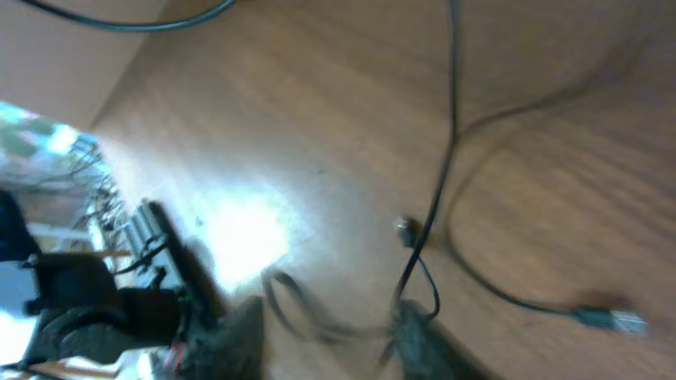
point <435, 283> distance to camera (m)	0.28
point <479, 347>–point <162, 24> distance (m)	0.77
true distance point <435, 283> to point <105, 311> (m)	0.28
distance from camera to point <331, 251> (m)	0.34
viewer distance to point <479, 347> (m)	0.25
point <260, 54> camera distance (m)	0.48
